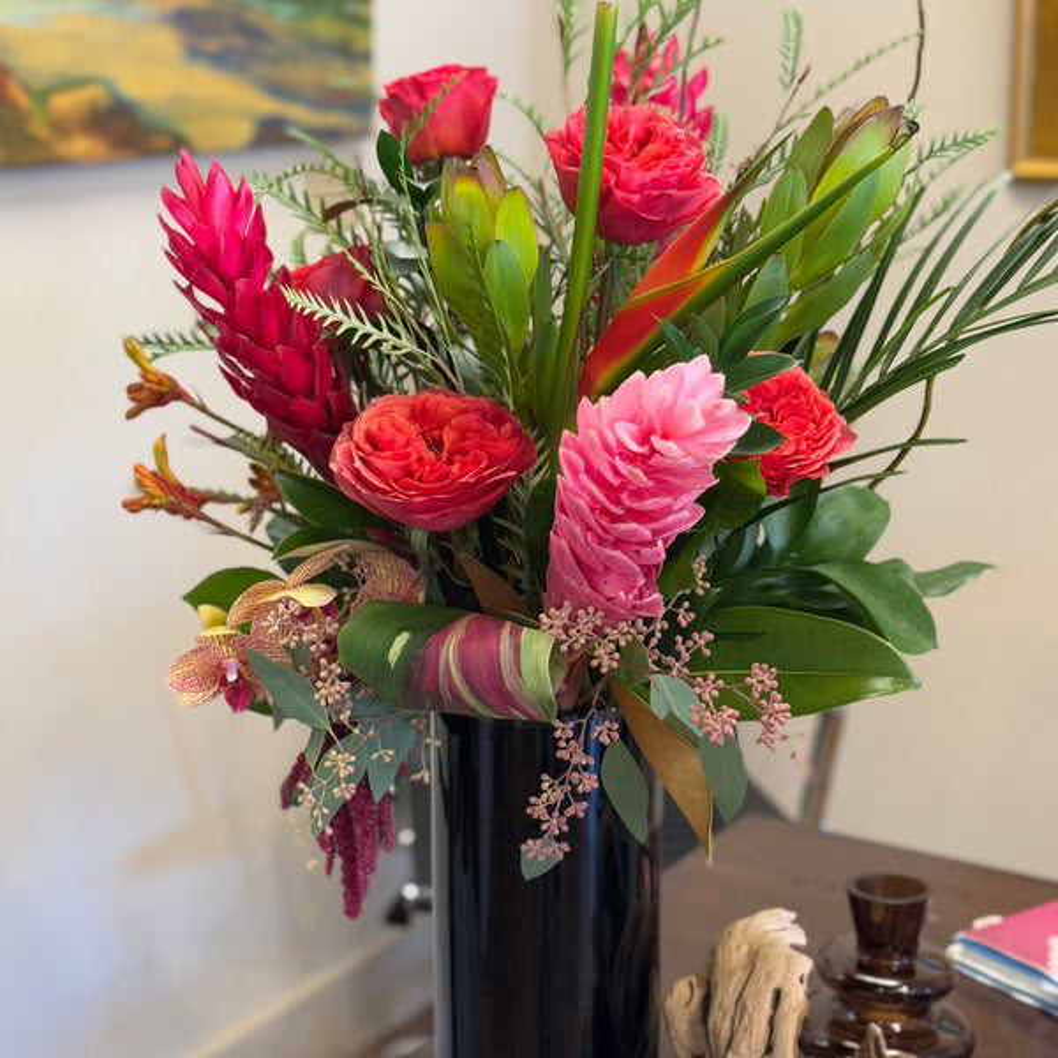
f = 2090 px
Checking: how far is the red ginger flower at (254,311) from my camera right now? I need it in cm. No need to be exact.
108 centimeters
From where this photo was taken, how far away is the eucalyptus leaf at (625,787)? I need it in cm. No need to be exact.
112 centimeters
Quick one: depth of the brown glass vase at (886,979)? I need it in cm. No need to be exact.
132 centimeters
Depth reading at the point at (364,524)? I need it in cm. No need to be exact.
117 centimeters
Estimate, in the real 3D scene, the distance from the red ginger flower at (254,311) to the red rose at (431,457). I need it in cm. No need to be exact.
12 centimeters
